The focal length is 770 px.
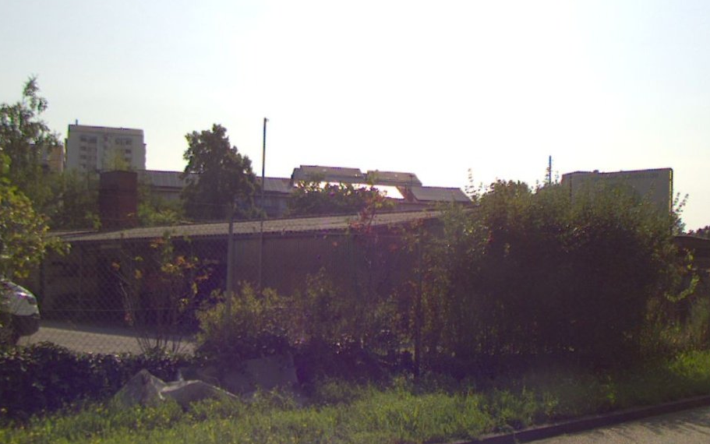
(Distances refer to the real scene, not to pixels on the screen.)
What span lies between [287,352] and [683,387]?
5.79 metres

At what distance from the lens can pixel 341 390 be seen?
8513 mm

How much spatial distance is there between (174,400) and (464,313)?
5.12 meters

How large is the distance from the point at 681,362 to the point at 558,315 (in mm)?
2615

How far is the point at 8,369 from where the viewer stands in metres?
7.08

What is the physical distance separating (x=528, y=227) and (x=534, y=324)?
1.59 meters

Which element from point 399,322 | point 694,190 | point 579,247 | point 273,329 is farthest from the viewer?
point 694,190

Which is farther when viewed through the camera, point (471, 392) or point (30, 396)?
point (471, 392)

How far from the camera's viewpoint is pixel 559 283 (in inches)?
487

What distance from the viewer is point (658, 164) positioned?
24.1 m

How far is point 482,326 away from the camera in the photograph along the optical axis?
11.5 meters

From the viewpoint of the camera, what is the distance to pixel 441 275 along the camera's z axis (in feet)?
36.9

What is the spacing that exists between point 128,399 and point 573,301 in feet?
25.2

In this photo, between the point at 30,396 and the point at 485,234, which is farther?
the point at 485,234

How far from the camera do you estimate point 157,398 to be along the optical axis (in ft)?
23.9

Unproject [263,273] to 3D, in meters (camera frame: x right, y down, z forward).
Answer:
(-2.49, 1.33, 20.83)

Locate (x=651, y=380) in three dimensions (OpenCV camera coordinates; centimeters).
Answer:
(439, 228, 1163)

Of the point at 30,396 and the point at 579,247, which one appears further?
the point at 579,247

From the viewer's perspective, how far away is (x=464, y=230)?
1144cm

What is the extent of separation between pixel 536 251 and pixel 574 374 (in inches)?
73.7

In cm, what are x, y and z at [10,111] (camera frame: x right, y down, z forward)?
(-1308, -406, 2901)

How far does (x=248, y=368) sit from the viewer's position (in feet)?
28.9

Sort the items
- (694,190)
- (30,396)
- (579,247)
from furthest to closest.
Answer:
1. (694,190)
2. (579,247)
3. (30,396)
